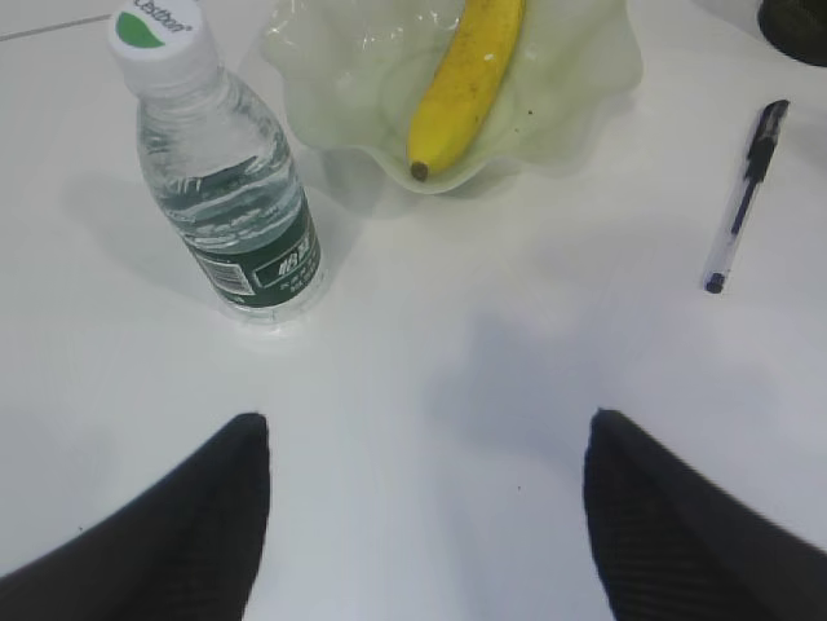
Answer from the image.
Q: Is the gripper's aim off the pale green plate seen at x=549, y=93 by no more than 4 cm? Yes or no?
A: No
Q: Is the gripper's aim off the banana seen at x=464, y=76 by no more than 4.4 cm? Yes or no?
A: No
Q: How far forward until the jaws are level with the banana seen at x=464, y=76?
A: 29.9 cm
Q: Estimate depth: the pale green plate seen at x=549, y=93.
A: 41.4 cm
